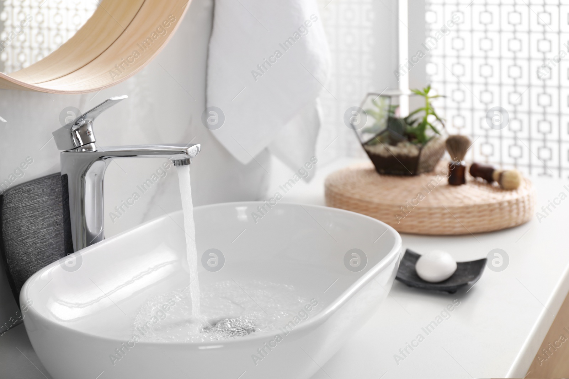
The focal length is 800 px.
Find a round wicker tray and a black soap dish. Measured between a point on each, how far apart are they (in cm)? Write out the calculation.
Round wicker tray: at (429, 200), depth: about 141.8 cm
Black soap dish: at (446, 285), depth: about 116.9 cm
Difference in the image plane: about 12.3 cm
Depth difference = 141.8 - 116.9 = 24.9 cm
Total distance = sqrt(difference in the image plane^2 + depth difference^2) = sqrt(12.3^2 + 24.9^2) = 27.8 cm
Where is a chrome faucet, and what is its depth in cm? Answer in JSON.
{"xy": [94, 168], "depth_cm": 105.1}
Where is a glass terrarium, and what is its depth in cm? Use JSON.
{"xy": [400, 133], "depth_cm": 154.6}
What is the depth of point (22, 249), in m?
1.042
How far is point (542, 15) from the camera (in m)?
1.848
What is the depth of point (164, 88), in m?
1.265
